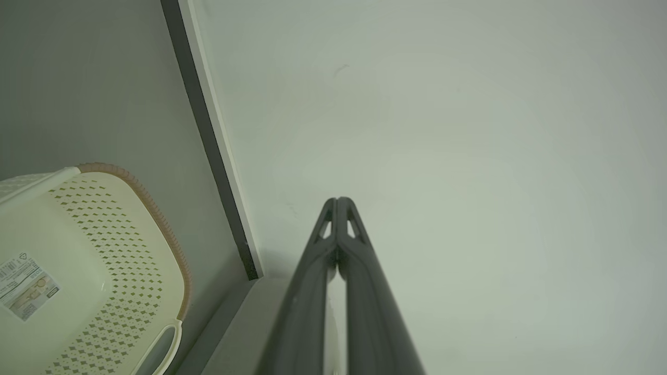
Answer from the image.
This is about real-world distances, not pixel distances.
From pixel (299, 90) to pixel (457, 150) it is 0.247 metres.
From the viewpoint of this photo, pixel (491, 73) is 0.321 metres away.
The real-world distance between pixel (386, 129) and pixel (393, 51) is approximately 0.103 metres.
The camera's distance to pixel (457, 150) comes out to 0.361 metres.
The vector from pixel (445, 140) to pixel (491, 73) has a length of 0.100 metres.
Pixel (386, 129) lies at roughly 0.376 metres from the camera.
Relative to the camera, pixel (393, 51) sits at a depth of 0.328 metres.
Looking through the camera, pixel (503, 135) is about 0.339 metres away.
